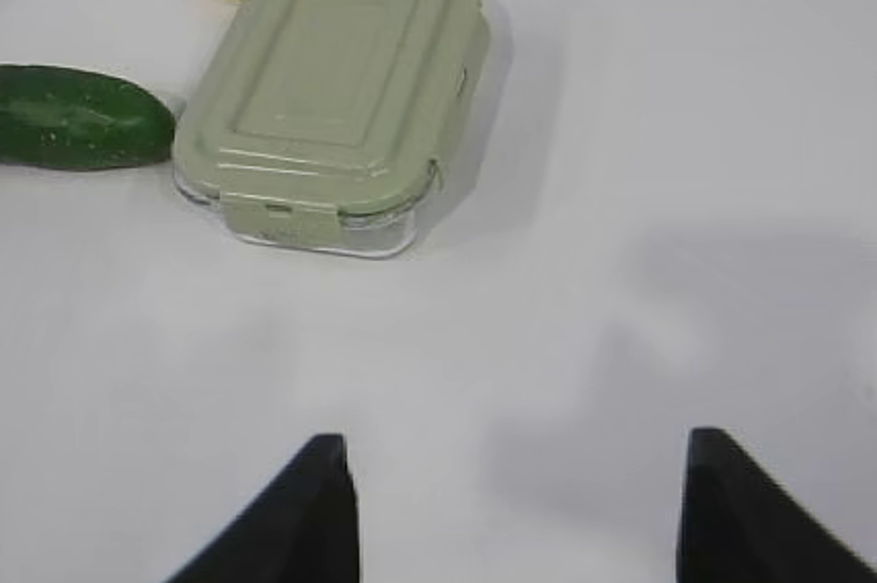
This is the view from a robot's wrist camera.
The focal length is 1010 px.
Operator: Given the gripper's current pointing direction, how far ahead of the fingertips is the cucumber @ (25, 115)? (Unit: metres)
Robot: 0.332
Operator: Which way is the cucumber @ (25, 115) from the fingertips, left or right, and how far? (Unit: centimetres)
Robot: 20.1 to the left
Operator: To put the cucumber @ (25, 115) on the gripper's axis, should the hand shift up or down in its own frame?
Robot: down
